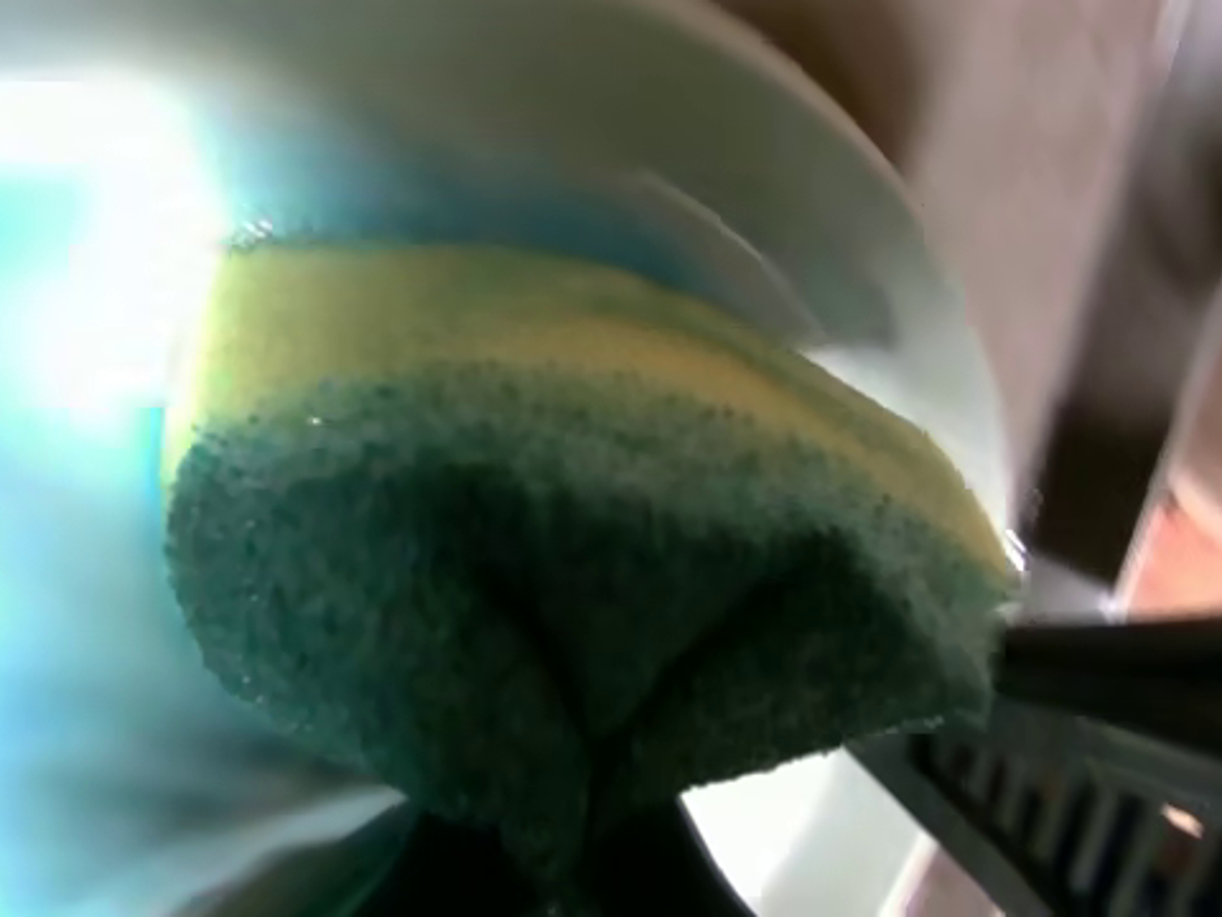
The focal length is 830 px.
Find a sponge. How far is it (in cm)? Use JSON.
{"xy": [584, 564], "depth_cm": 7.3}
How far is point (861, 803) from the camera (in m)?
0.159
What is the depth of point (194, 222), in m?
0.069
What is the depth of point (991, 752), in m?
0.123
